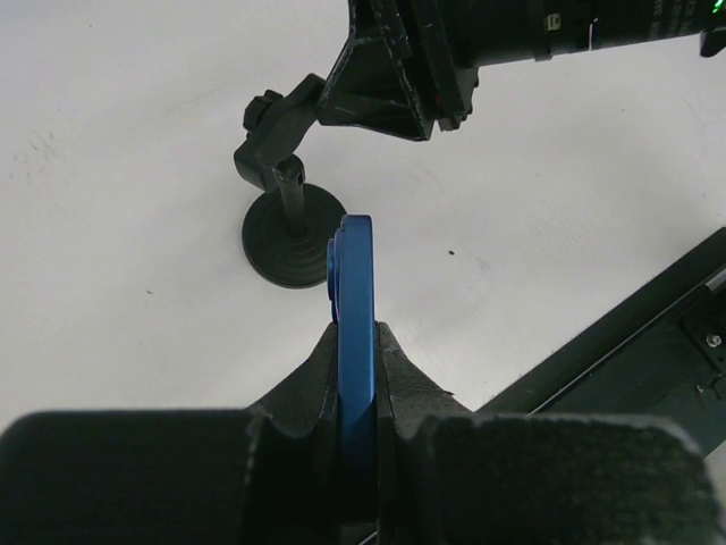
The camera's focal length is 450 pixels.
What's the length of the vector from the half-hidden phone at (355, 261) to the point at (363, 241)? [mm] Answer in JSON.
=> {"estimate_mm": 6}
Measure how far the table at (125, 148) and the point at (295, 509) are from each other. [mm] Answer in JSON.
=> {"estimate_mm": 506}
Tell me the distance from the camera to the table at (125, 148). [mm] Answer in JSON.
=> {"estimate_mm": 466}
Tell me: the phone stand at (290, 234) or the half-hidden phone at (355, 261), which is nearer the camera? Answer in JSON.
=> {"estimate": "half-hidden phone"}
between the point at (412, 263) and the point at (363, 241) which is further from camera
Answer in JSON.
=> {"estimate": "point at (412, 263)"}
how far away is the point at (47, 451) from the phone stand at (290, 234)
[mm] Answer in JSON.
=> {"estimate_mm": 415}
